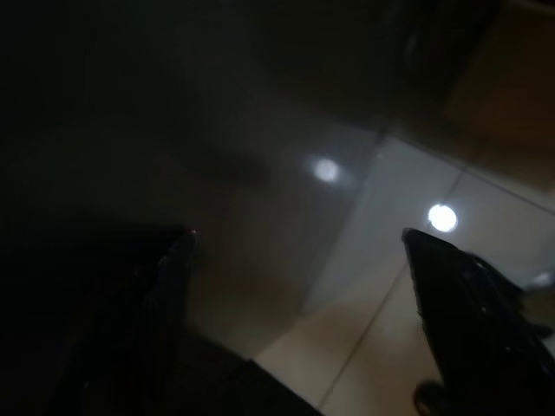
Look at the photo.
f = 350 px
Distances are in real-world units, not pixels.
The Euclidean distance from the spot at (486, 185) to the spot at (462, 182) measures 0.041 m.
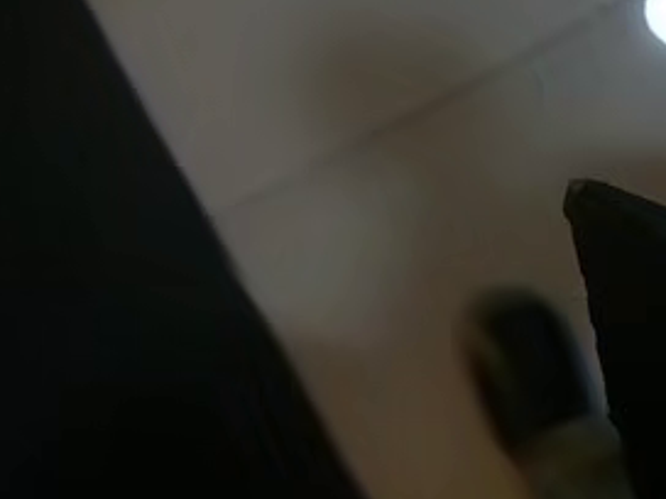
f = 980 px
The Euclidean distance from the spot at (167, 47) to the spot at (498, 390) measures 0.294 m.
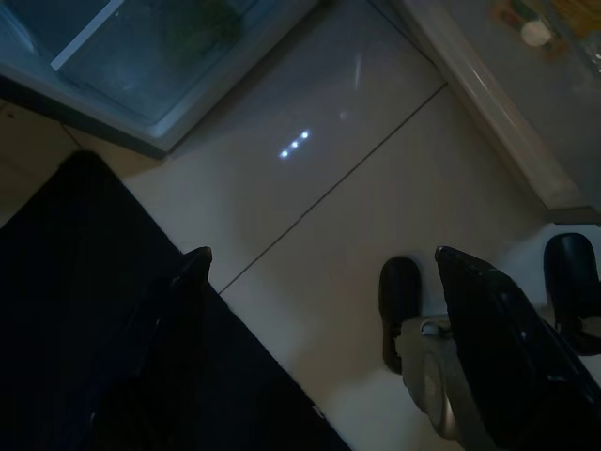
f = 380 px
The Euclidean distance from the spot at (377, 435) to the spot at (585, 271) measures 0.418 m.
